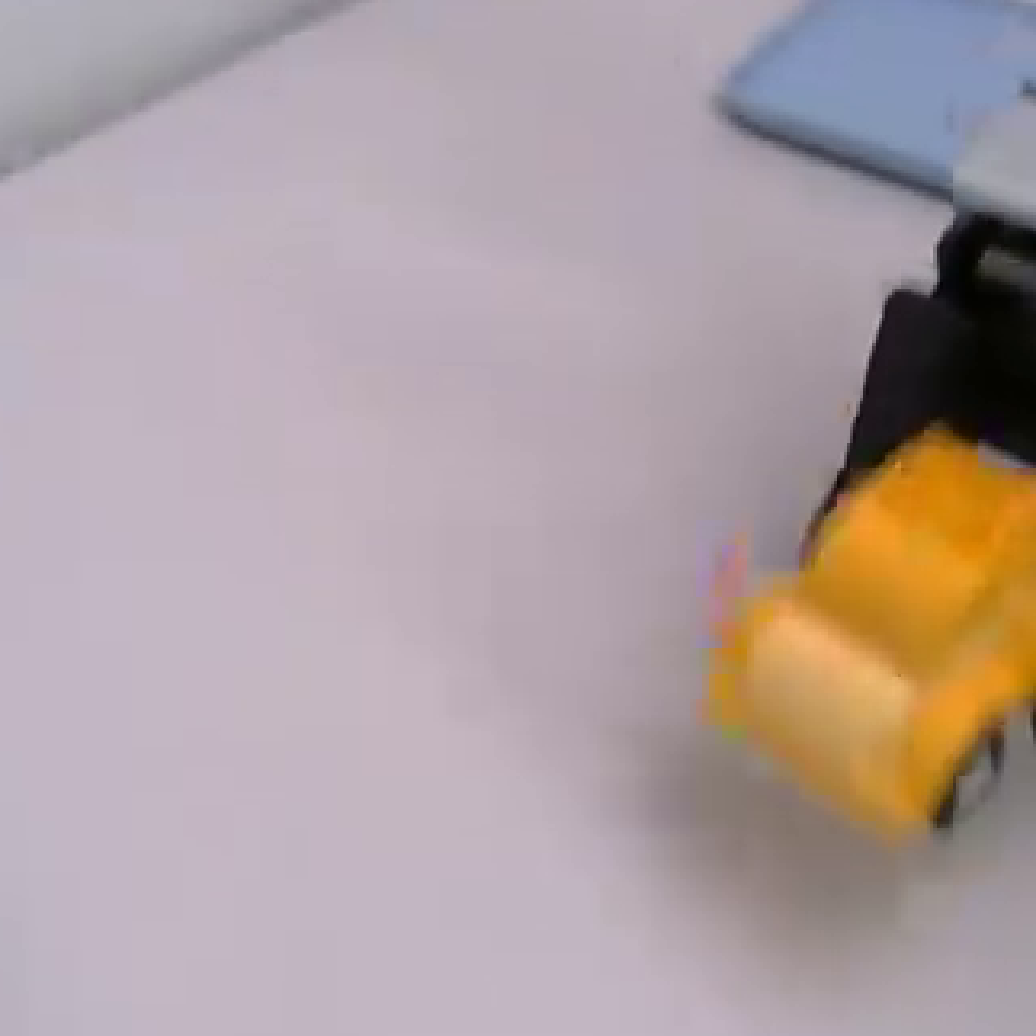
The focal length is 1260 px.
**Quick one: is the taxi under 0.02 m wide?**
No

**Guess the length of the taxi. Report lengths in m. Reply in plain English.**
0.084 m end to end.

